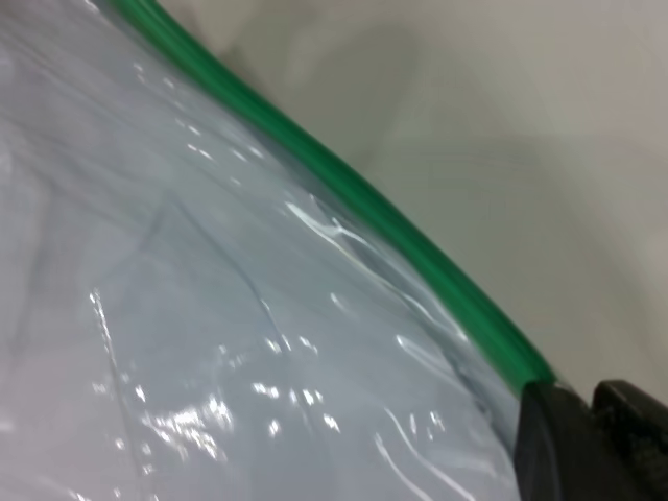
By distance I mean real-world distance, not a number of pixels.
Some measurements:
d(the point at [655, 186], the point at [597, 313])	39 mm.
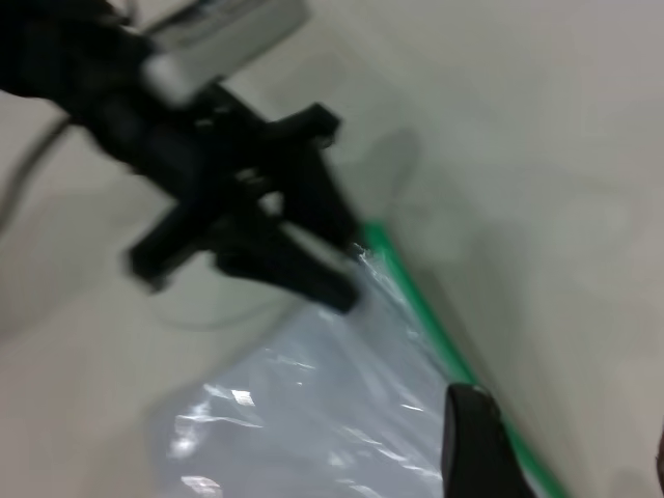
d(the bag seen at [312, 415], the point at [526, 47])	253 mm.
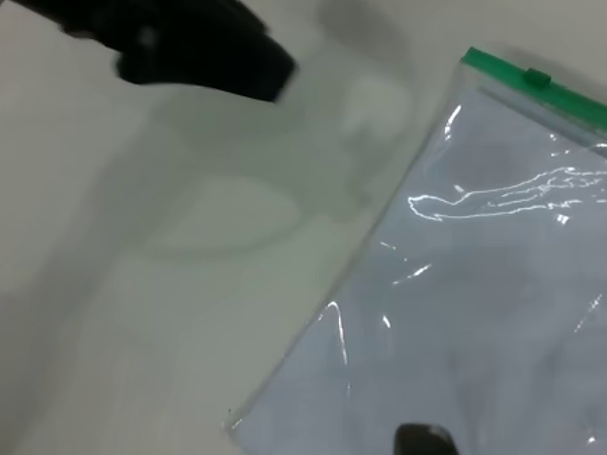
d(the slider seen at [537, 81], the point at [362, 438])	180 mm.
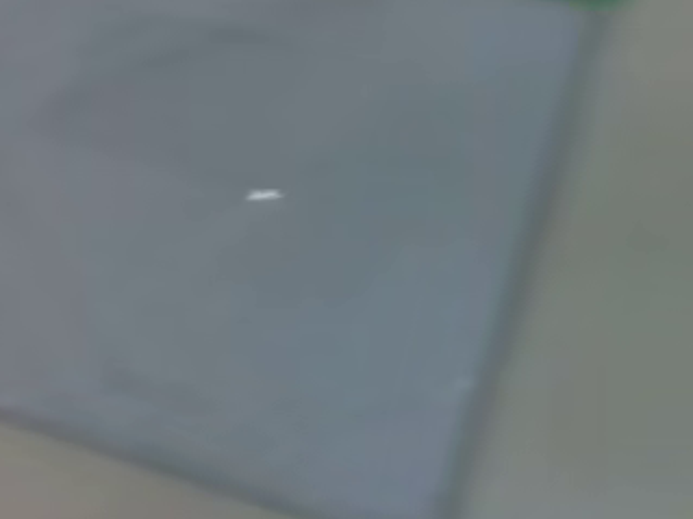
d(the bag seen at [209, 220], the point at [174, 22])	90 mm.
